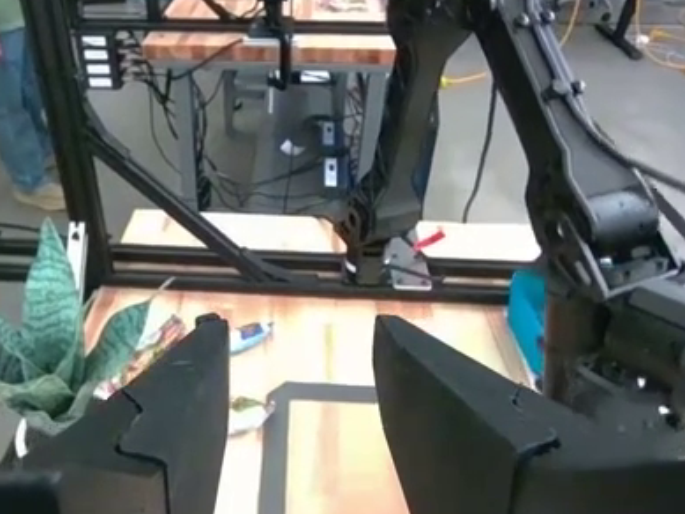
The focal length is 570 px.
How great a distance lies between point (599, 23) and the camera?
474.6cm

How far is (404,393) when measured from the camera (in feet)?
0.304

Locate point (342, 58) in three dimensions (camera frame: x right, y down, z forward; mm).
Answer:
(-4, -545, 1584)

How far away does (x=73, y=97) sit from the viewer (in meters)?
0.584

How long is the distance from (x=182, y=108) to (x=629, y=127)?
8.588ft

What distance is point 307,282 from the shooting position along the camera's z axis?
76.7 cm

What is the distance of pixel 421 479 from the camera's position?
88 mm

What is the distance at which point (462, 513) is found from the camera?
0.248ft

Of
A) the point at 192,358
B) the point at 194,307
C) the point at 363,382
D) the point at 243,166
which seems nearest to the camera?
the point at 192,358

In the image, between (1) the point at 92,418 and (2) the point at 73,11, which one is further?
(2) the point at 73,11

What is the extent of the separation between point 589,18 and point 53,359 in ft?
17.294

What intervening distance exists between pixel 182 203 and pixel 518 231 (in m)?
0.526

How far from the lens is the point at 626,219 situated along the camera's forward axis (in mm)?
422

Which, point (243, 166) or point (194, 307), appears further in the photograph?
point (243, 166)

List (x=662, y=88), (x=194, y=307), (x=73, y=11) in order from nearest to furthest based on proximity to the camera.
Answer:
(x=194, y=307)
(x=73, y=11)
(x=662, y=88)

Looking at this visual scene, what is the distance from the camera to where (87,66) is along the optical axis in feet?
5.435

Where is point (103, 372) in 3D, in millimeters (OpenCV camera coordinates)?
(-198, 95, 452)

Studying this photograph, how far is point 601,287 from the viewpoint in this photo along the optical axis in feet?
1.338

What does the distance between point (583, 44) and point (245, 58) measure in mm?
3645

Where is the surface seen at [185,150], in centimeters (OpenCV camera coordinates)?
(-49.7, -33.8, 176.2)

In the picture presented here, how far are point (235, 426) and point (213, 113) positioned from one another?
2.387 metres

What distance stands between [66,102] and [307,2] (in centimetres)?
138.3

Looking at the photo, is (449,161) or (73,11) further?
(449,161)
